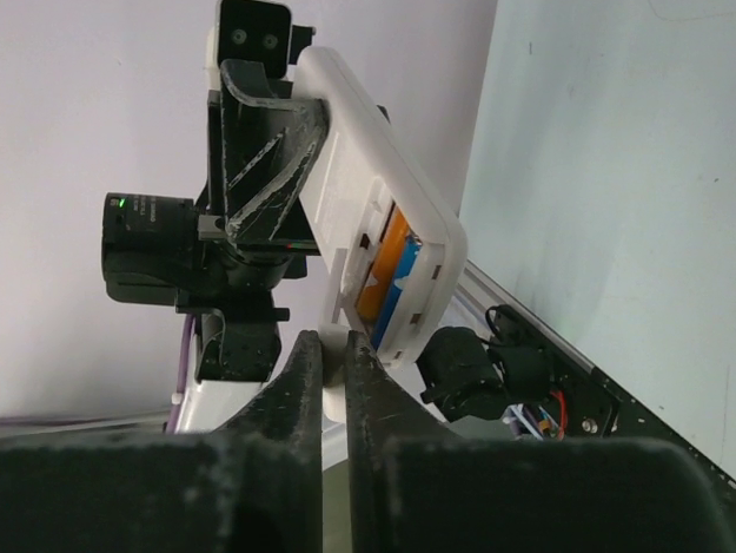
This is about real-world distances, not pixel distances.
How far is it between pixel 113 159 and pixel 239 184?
0.485 m

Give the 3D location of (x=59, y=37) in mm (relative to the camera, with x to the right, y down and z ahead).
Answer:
(-348, -269, 547)

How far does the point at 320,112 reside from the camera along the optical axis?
0.171 metres

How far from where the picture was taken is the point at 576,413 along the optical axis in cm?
51.6

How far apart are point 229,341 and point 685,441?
1.200 ft

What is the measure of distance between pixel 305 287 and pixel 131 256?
0.481 metres

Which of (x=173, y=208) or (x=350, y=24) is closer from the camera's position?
(x=173, y=208)

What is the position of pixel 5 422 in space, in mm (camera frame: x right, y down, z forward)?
(-547, 220, 724)

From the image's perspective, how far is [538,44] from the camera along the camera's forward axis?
55.6 cm

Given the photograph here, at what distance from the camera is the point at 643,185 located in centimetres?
44.1

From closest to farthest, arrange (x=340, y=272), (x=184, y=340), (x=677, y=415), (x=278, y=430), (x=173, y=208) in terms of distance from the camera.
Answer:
(x=278, y=430) → (x=340, y=272) → (x=173, y=208) → (x=184, y=340) → (x=677, y=415)

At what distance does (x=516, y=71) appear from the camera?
23.48 inches

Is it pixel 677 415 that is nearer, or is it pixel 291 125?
pixel 291 125

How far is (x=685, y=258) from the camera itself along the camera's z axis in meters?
0.407

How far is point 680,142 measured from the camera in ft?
1.333

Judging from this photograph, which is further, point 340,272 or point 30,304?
point 30,304

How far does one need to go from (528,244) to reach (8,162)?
624mm

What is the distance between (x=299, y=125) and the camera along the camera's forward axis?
18.1cm

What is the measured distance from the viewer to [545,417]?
559 millimetres

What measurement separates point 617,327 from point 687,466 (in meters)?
0.485

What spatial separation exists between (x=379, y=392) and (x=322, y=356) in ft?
0.083

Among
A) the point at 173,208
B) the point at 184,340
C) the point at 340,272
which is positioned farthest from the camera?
the point at 184,340

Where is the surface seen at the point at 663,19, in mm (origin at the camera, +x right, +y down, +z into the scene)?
(235, -204, 414)
